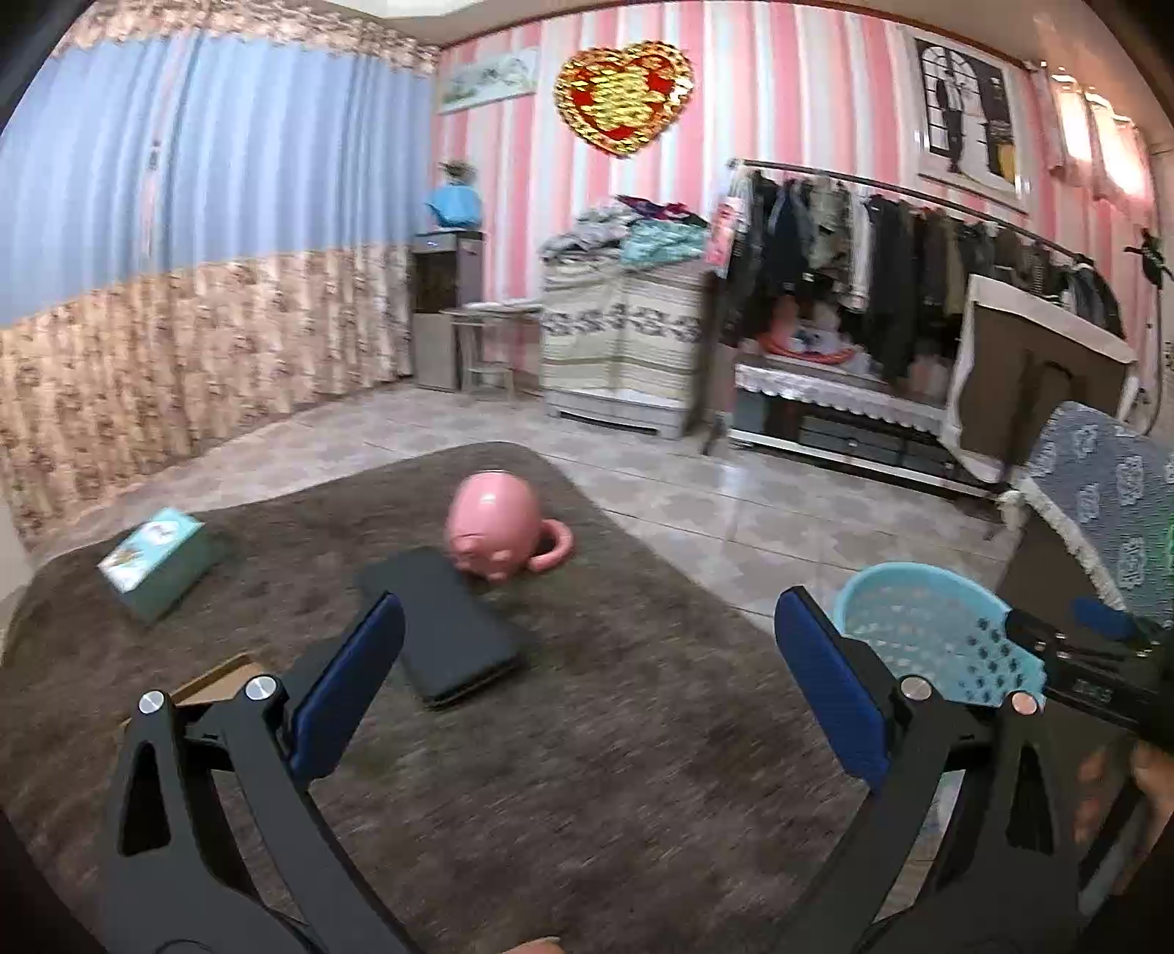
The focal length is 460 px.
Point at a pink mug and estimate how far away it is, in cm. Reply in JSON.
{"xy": [500, 528], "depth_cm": 34.6}
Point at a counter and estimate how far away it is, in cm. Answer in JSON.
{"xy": [624, 770], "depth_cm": 21.0}
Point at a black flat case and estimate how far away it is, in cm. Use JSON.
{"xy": [439, 623], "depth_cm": 29.1}
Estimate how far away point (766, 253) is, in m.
1.553
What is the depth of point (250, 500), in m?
1.380
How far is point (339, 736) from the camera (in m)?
0.068
